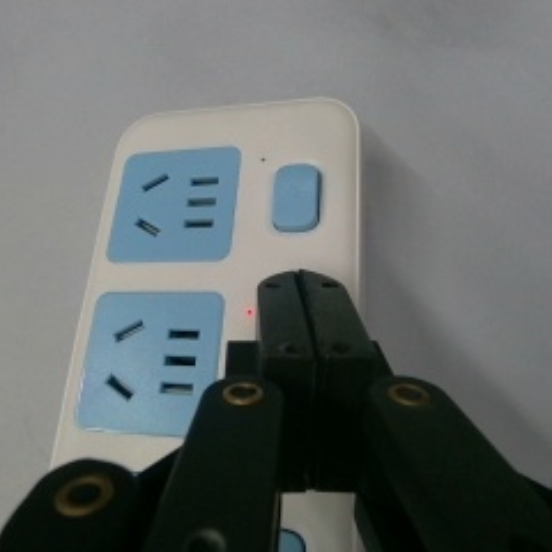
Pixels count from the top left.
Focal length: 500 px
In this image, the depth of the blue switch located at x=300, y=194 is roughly 12.3 cm.
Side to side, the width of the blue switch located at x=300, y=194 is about 1.1 cm.
